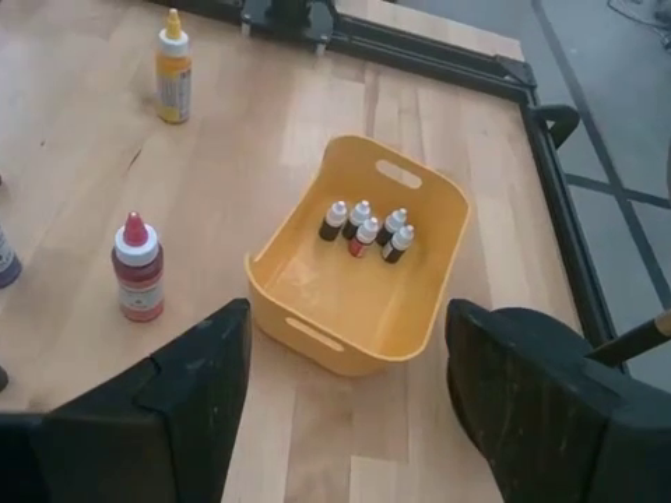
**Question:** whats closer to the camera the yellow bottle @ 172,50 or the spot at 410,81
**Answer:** the yellow bottle @ 172,50

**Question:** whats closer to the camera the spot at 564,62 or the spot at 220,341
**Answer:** the spot at 220,341

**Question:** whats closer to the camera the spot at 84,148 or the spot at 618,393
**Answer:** the spot at 618,393

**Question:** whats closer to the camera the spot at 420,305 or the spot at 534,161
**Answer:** the spot at 420,305

